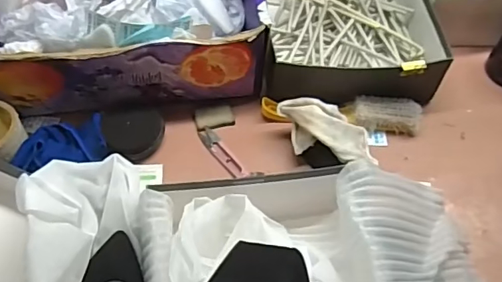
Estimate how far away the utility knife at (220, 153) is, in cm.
71.4
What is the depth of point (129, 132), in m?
0.710
